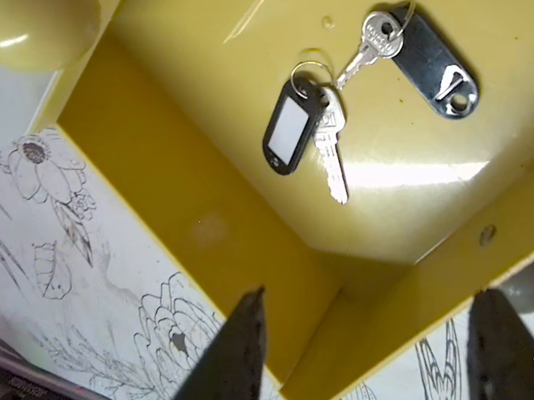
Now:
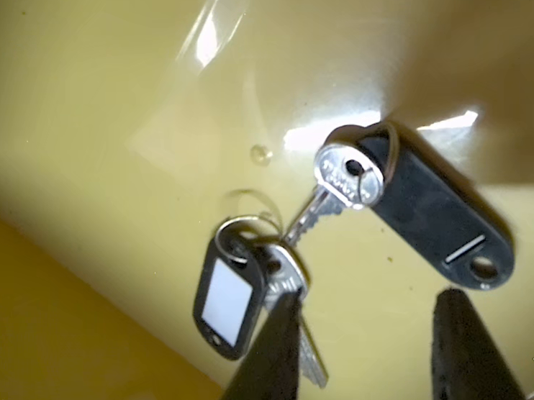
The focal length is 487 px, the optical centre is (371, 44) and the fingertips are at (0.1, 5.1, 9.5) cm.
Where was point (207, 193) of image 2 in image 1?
[288, 50]
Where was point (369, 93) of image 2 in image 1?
out of view
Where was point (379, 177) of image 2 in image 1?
[401, 35]
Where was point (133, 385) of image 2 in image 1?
[208, 205]
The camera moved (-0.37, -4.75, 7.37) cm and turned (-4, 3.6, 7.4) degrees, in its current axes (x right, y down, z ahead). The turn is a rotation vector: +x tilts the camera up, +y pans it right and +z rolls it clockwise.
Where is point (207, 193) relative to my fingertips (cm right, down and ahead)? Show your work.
Same point in image 1: (288, 50)
Lens distortion: small
Without the rotation = (288, 50) rotated by (4, -3.6, -7.4) degrees = (255, 29)
Disparity in y = 29 - 193 = -164 px
Pixels from centre = 29 - 44 = -15 px
Depth = (focal length × move down - pixels from centre × move ahead) / disparity = (487 × (-4.75) - (-15) × 7.37) / (-164) = (-2313.25 - (-110.55)) / (-164) = -2202.7 / (-164) = 13.4 cm
Right of the camera ≈ -4.5 cm
Down from the camera ≈ 3.8 cm
Offset = (right, down, depth) - fingertips = (-4.5, 3.8, 13.4) - (0.1, 5.1, 9.5) = (-4.6, -1.3, 3.9) cm
Is that point where the fingertips would close? no
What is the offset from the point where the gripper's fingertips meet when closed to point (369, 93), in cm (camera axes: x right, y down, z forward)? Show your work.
Same point in image 1: out of view, so can't triangulate
Depth ≈ 11.6 cm
Right of the camera = (x - centre x) × depth / focal length = (369 - 371) × 11.6 / 487 = 0.0 cm
Down from the camera = (y - centre y) × depth / focal length = (93 - 44) × 11.6 / 487 = 1.2 cm
Offset = (right, down, depth) - fingertips = (0.0, 1.2, 11.6) - (0.1, 5.1, 9.5) = (-0.1, -3.9, 2.1) cm
Is that point where the fingertips would close? no
